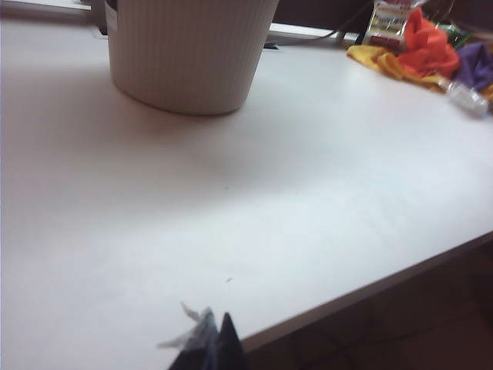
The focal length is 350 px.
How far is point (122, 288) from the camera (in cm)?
23.6
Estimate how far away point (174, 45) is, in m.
0.384
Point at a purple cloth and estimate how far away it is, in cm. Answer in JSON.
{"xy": [477, 65], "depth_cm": 87.1}
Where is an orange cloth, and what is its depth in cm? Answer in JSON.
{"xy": [427, 48], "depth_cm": 84.7}
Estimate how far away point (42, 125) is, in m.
0.356
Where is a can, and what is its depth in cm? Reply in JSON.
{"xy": [186, 54], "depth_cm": 39.1}
